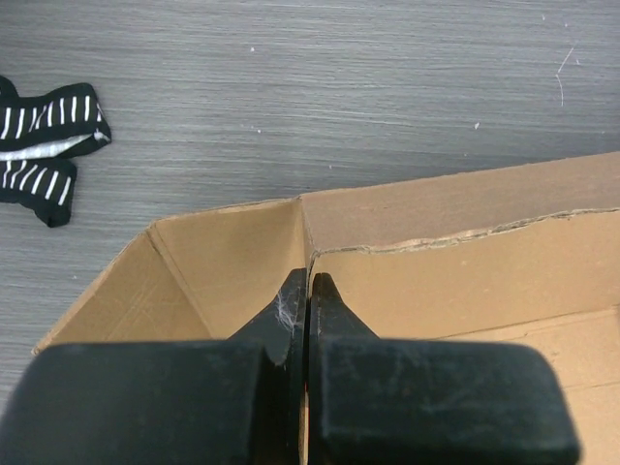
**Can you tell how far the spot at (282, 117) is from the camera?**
about 316 mm

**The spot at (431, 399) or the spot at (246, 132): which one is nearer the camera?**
the spot at (431, 399)

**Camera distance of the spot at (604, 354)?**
about 289 mm

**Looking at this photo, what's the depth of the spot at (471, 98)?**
about 324 mm

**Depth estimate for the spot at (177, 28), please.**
about 320 mm

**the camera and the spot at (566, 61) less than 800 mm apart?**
yes

